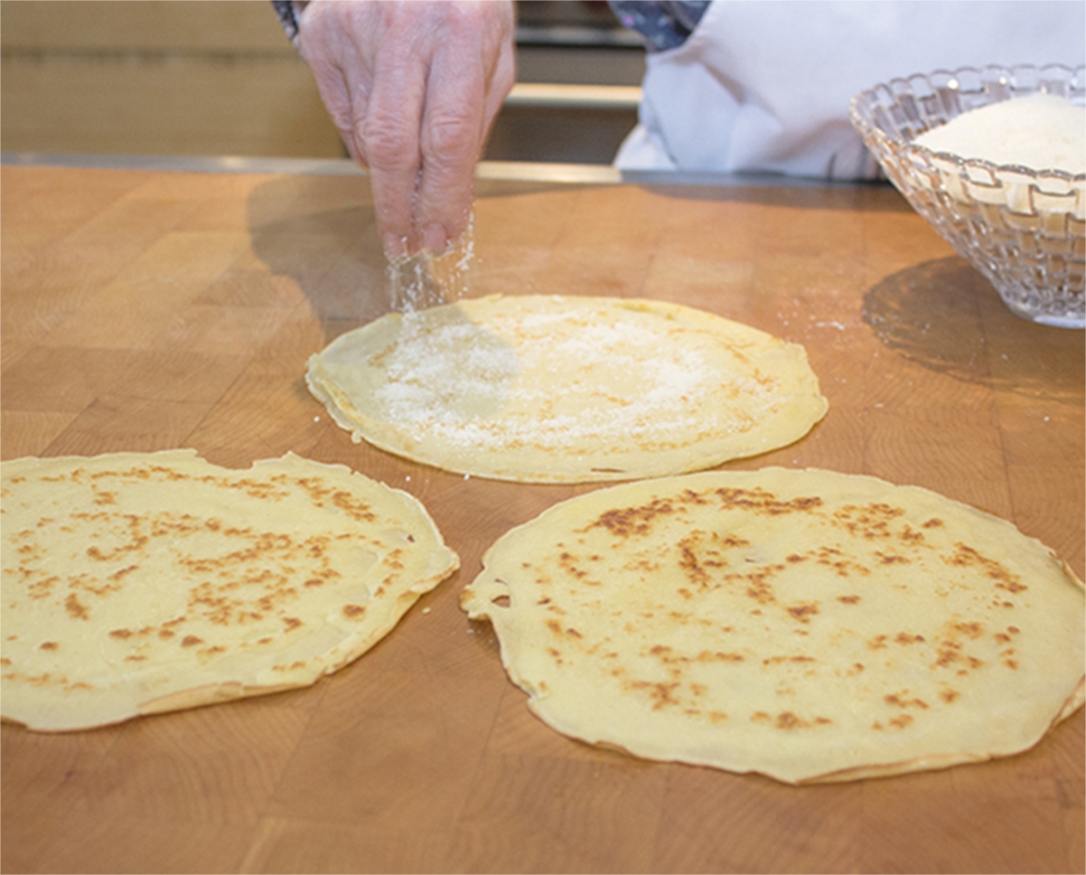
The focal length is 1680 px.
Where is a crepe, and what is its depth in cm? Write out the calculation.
Position in the image: (567, 387)
Edges: (306, 378), (823, 400)
Apparent size = sqrt((823 - 306)^2 + (400 - 378)^2) = 517 px
Physical size ≈ 23.5 cm
Depth = focal length * physical size / apparent size = 1680 * 23.5 / 517 = 76.4 cm
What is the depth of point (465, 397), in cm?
75.6
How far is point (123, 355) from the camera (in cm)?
79.5
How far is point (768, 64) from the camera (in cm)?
96.7
